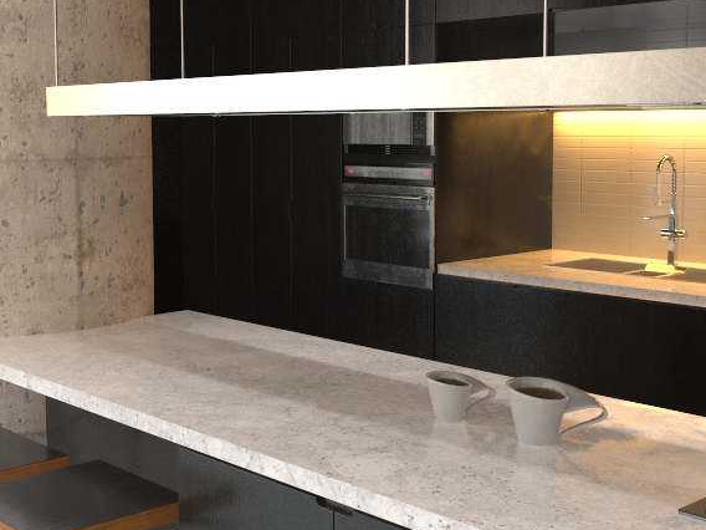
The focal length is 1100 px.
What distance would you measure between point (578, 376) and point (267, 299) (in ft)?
7.20

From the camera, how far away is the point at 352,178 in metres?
6.06

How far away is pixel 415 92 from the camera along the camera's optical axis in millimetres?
2302

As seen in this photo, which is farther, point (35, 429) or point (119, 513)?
point (35, 429)

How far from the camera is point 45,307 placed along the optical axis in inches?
148

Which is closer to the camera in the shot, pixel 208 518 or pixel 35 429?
pixel 208 518

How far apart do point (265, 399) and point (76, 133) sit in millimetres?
1388

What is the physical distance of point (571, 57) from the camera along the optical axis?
6.66 ft

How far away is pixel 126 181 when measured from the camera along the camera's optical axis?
3962 mm

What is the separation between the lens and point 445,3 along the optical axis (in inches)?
216

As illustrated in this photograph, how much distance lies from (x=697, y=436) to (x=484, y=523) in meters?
0.80

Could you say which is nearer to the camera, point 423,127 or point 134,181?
point 134,181

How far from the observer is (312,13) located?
6.17m

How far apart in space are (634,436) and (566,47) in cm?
398

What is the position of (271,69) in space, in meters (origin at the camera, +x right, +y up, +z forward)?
(-0.48, 1.16, 6.46)

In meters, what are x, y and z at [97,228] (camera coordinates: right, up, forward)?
(-0.91, 0.13, 3.86)

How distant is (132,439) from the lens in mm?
3421

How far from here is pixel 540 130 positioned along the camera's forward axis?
6.22 meters

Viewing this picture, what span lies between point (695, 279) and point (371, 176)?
172 cm

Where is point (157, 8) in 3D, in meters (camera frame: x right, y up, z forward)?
(-1.25, 1.64, 6.94)

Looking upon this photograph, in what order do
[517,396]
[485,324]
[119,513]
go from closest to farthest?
1. [517,396]
2. [119,513]
3. [485,324]

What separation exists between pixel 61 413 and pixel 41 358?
1.36 feet

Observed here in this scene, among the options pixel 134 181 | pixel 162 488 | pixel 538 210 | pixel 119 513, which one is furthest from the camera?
pixel 538 210
